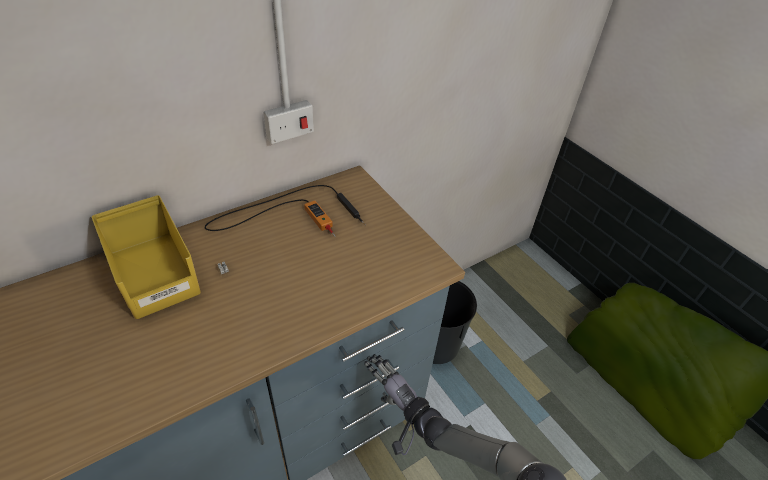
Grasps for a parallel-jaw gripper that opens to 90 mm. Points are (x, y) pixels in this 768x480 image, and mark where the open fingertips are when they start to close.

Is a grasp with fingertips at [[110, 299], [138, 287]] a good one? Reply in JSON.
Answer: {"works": true}

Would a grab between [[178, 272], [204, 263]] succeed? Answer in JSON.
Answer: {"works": true}

